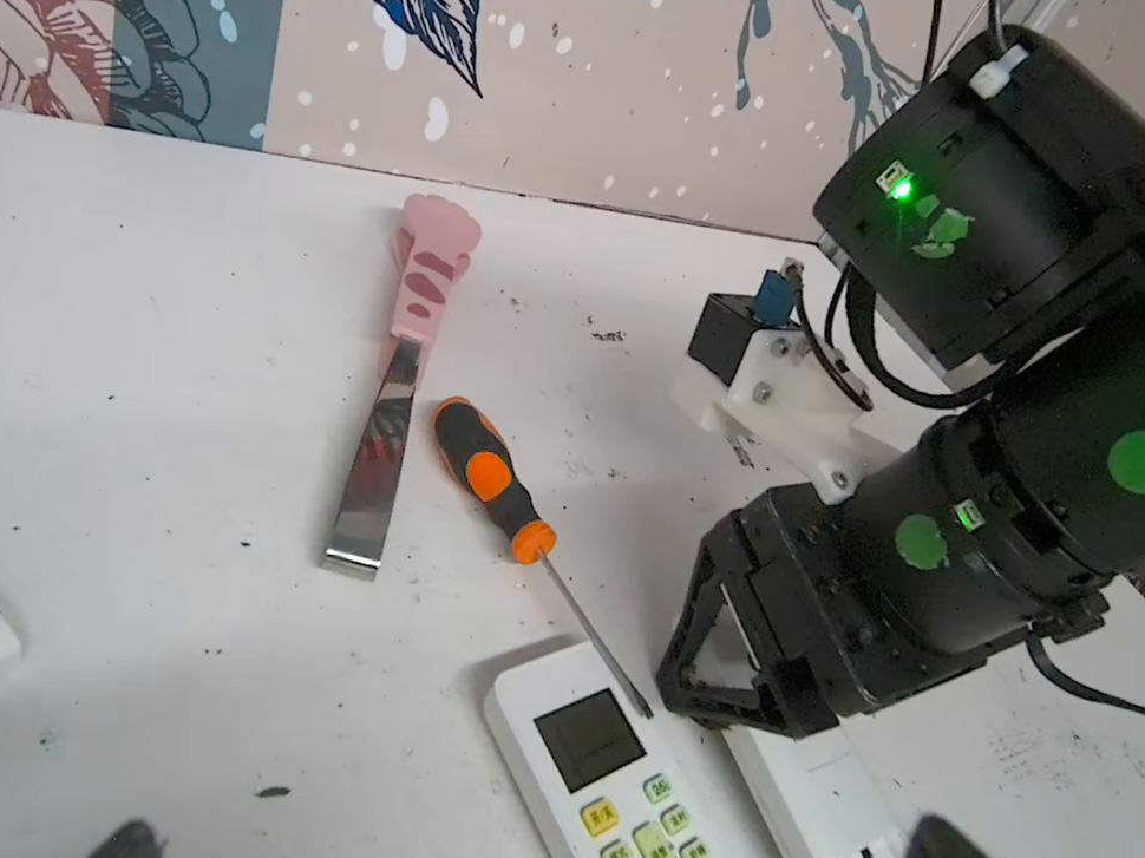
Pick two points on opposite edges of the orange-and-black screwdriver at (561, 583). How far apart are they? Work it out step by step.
Physical span ~ 14.8 cm
Endpoints: (441, 403), (651, 717)
Span in pixels = sqrt((651 - 441)**2 + (717 - 403)**2) = 378 px
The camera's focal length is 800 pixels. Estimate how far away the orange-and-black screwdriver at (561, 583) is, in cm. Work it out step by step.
Distance from the camera = focal length * physical span / span in pixels = 800 * 14.8 / 378 = 31.3 cm
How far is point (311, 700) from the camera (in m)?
0.26
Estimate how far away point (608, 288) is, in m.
0.53
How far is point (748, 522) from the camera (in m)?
0.25
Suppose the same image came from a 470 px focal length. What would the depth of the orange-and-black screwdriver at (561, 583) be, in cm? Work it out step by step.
Distance from the camera = focal length * physical span / span in pixels = 470 * 14.8 / 378 = 18.4 cm
